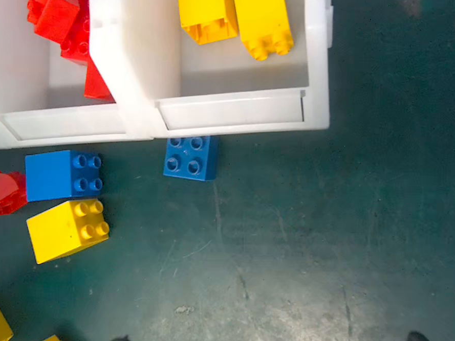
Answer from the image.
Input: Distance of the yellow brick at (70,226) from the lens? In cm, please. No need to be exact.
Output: ~25 cm
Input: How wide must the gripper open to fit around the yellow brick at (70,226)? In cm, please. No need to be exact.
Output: ~3 cm
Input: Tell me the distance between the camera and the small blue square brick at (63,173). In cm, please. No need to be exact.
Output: ~25 cm
